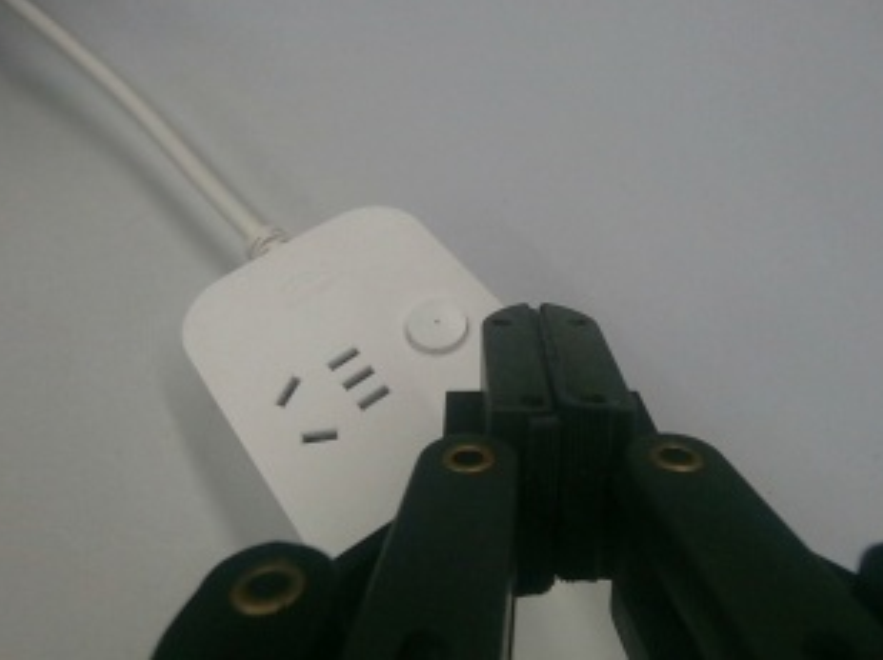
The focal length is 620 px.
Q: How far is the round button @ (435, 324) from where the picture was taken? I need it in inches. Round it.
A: about 6 in
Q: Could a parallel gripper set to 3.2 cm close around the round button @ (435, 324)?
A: yes
